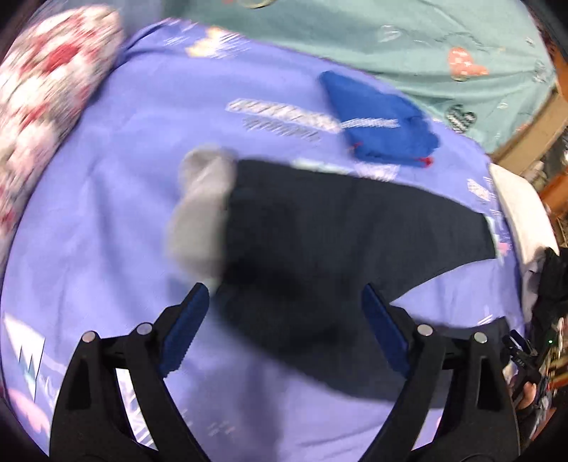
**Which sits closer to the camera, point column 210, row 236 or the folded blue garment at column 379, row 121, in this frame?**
point column 210, row 236

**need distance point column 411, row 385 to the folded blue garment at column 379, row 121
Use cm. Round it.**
~37 centimeters

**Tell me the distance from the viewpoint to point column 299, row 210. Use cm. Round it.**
~25 centimeters

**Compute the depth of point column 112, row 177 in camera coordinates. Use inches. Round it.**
~8 inches

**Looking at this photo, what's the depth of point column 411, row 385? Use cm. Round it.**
~4 centimeters

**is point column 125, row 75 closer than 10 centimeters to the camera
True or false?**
false

